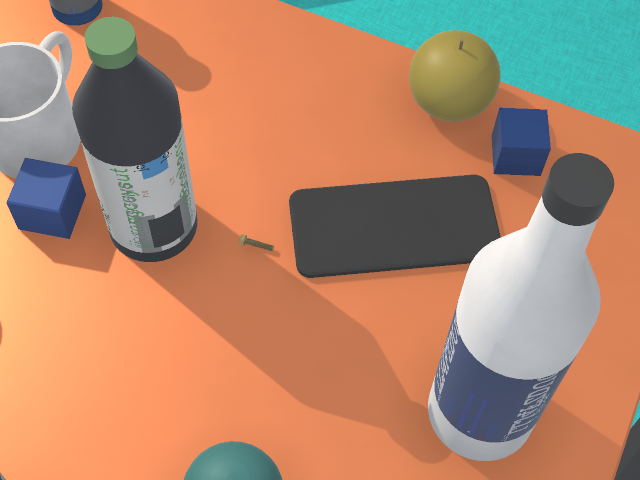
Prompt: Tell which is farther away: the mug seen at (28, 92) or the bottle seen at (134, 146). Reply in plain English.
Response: Depth comparison of the mug seen at (28, 92) and the bottle seen at (134, 146): the farther is the mug.

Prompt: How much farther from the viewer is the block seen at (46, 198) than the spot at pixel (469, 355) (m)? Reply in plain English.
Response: The offset in depth of the block seen at (46, 198) relative to the spot at pixel (469, 355) is 0.170 m.

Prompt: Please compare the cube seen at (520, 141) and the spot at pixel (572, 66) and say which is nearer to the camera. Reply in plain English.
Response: Of the spot at pixel (572, 66) and the cube seen at (520, 141), the one nearer the lens is the cube seen at (520, 141).

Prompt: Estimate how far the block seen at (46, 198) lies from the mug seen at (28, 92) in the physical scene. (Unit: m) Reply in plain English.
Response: The Euclidean distance from the mug seen at (28, 92) to the block seen at (46, 198) measures 0.123 m.

